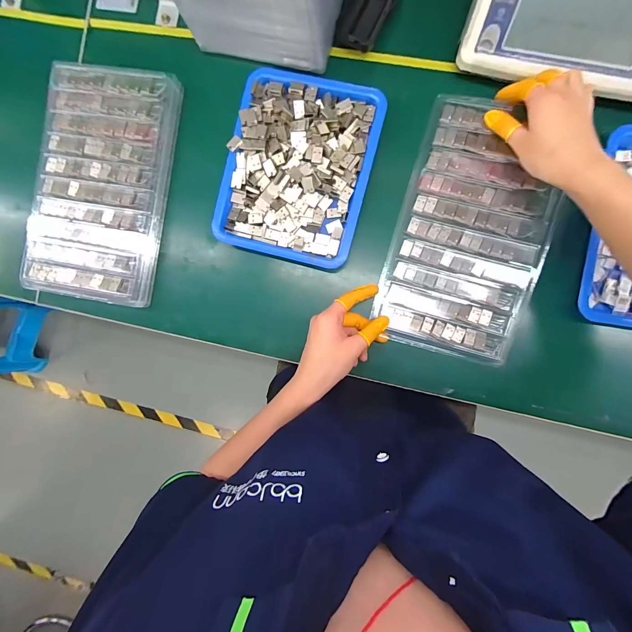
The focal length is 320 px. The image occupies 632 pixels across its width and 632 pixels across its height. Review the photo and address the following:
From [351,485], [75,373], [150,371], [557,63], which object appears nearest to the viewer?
[351,485]

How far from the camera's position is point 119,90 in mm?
410

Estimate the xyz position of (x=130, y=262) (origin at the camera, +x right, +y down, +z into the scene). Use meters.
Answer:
(-0.238, -0.069, 0.409)

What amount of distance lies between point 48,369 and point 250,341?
1.375m

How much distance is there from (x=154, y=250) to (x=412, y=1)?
0.462 meters

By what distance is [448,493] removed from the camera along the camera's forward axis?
9.17 inches

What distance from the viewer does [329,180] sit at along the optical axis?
38.7 centimetres

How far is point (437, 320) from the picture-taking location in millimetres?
386

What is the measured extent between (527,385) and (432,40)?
1.499 ft

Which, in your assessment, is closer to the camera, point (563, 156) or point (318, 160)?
point (563, 156)

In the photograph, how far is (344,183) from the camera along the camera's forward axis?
38.8 cm

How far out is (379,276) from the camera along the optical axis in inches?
15.75

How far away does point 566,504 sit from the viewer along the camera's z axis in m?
0.242

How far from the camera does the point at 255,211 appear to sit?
398mm

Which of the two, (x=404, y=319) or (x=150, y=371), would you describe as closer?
(x=404, y=319)

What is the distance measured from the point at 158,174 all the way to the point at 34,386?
4.559 ft

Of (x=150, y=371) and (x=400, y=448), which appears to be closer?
(x=400, y=448)

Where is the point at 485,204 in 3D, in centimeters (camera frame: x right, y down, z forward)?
(20.2, -13.3, 38.0)

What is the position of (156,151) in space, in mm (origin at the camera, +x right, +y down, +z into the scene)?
(-203, -209, 405)

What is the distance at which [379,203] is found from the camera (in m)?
0.414

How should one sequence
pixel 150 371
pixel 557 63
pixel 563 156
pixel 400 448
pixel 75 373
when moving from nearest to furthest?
pixel 400 448, pixel 563 156, pixel 557 63, pixel 75 373, pixel 150 371

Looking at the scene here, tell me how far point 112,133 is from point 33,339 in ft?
3.966

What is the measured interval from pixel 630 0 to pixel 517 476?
1.558 feet
